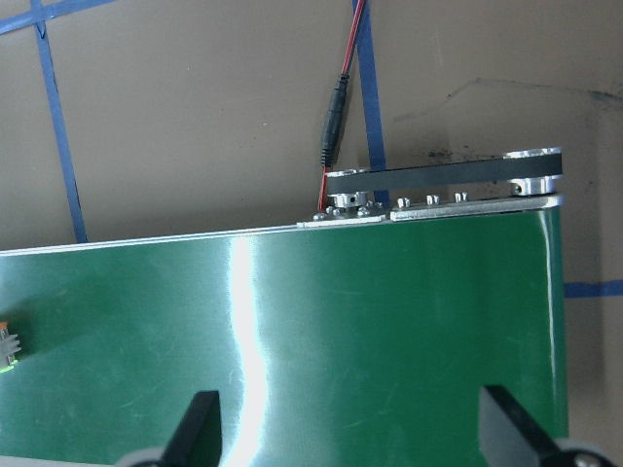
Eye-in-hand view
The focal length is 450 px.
Which of the point at (x=371, y=418) and the point at (x=311, y=186) is at the greater distance from the camera?
1. the point at (x=311, y=186)
2. the point at (x=371, y=418)
=> 1
what depth is the point at (x=7, y=318) at
1. 308 millimeters
2. 501 millimeters
=> 1
I'd like to know the distance between the point at (x=262, y=82) and the button @ (x=7, y=348).
1. 249 millimeters
2. 38 millimeters
3. 71 millimeters
4. 133 millimeters
=> 1
Estimate, in the real 3D scene, the distance from the point at (x=371, y=418) to the point at (x=7, y=318).
1. 1428 millimeters
2. 254 millimeters
3. 452 millimeters
4. 803 millimeters
=> 2
